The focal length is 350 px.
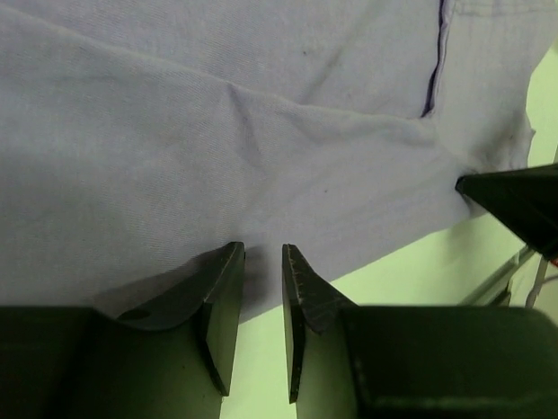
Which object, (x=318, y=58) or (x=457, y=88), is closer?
(x=318, y=58)

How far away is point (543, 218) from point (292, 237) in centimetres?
23.1

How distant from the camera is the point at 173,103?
0.381 feet

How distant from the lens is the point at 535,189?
28.2 centimetres

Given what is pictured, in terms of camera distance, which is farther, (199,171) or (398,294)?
(398,294)

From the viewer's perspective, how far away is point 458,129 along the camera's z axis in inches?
10.87

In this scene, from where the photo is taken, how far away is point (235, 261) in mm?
130

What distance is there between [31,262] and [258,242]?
0.286 feet

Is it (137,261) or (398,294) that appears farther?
(398,294)

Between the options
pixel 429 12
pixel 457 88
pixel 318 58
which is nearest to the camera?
pixel 318 58

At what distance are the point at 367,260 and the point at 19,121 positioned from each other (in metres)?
0.194

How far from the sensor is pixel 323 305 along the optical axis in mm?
82

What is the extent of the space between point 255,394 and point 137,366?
6.04 inches

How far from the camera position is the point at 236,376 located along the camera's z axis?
170 mm

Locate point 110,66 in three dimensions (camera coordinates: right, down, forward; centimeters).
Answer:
(-4.9, -4.1, 10.1)

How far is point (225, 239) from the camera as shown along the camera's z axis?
147 mm

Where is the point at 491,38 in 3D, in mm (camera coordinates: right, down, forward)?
(168, -135, 279)

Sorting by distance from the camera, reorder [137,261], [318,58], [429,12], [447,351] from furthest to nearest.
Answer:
[429,12] > [318,58] > [137,261] > [447,351]

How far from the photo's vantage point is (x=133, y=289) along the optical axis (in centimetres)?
12.3

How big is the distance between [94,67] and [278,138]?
74 millimetres

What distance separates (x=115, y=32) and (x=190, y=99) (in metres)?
0.029

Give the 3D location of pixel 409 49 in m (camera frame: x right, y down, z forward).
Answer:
(0.076, -0.093, 0.206)

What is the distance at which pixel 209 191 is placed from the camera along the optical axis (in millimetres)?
135
